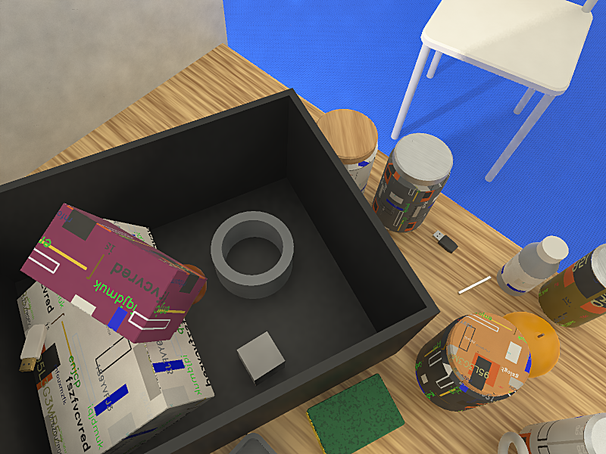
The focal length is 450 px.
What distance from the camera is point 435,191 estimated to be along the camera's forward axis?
537 mm

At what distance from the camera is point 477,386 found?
0.42 meters

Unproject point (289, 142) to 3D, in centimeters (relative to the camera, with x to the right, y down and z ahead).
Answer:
(-1.7, -11.0, 58.4)

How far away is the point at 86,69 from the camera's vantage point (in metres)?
0.61

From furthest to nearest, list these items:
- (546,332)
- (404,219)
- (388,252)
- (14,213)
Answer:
(404,219)
(546,332)
(14,213)
(388,252)

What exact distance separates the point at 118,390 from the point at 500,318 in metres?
0.38

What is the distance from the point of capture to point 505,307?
588 millimetres

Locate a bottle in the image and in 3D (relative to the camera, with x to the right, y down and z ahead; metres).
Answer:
[532,265], at (0.273, 0.046, 0.532)

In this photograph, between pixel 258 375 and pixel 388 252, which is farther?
pixel 258 375

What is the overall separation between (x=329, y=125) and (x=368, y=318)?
0.25m

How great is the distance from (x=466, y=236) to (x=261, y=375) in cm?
34.7

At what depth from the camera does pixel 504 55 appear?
1290mm

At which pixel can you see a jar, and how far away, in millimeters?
[473,362], 431 millimeters

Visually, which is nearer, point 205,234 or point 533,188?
point 205,234

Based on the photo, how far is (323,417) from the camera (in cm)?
48.1

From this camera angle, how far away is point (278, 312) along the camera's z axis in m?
0.57

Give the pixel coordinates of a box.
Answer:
(114, 276)

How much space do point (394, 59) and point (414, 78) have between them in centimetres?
53.5

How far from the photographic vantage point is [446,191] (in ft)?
5.29

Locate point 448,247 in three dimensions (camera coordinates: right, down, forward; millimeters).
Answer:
(200, 28, 617)
